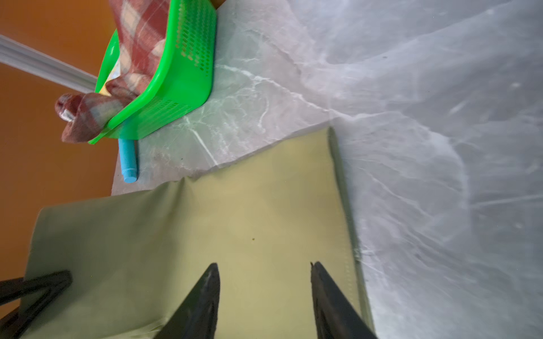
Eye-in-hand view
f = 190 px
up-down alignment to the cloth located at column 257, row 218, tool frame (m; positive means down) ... 0.059
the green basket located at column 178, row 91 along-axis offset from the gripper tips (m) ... 0.240
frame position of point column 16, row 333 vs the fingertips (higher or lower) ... lower
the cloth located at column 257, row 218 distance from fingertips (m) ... 0.120
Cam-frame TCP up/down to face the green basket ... up
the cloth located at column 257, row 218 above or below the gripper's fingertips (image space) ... above
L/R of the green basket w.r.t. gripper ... left
